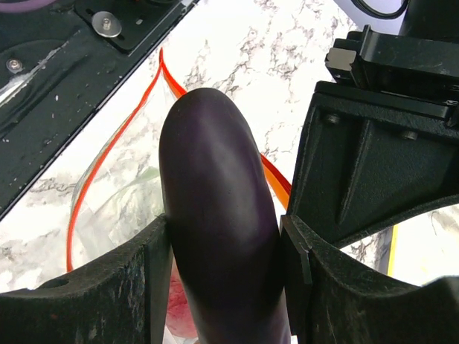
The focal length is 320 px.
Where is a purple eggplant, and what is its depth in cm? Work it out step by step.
Location: (220, 215)
Edge pixels: (168, 233), (276, 217)
Size in pixels = sqrt((276 - 168)^2 + (233 - 217)^2) = 109 px
Real size: about 4.3 cm
Distance from the camera = focal length * real size / size in pixels = 320 * 4.3 / 109 = 12.6 cm
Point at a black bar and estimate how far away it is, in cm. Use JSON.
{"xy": [39, 89], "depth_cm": 30.4}
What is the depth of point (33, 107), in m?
0.299
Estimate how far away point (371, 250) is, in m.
0.469
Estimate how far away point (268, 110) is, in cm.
43.0
